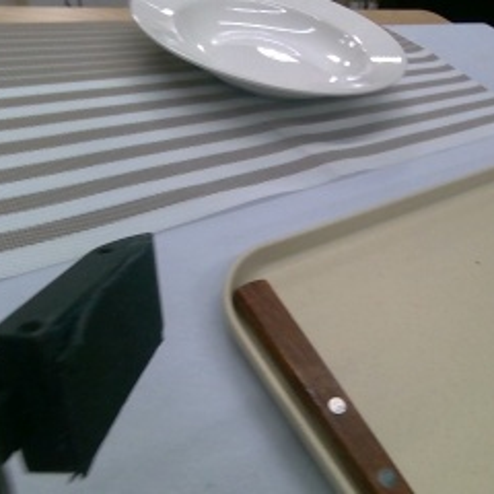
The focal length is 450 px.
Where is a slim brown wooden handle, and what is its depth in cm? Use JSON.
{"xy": [363, 457], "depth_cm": 14.6}
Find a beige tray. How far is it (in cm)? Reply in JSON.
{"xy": [414, 285], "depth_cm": 22.5}
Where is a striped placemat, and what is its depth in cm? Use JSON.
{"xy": [91, 143], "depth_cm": 24.8}
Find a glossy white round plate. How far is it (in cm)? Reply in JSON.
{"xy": [293, 48], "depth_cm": 38.8}
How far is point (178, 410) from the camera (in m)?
0.157
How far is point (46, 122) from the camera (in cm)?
25.2
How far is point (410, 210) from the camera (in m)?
0.265
